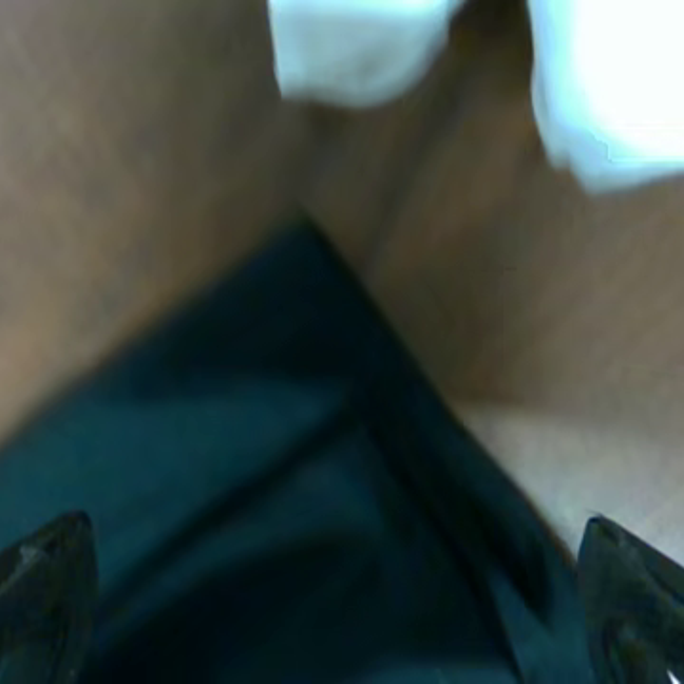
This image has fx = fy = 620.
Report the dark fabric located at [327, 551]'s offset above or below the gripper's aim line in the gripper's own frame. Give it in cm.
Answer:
Go 3.9 centimetres down.
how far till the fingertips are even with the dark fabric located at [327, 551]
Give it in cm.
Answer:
4.4 centimetres ahead.
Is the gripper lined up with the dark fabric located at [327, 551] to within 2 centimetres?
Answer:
No
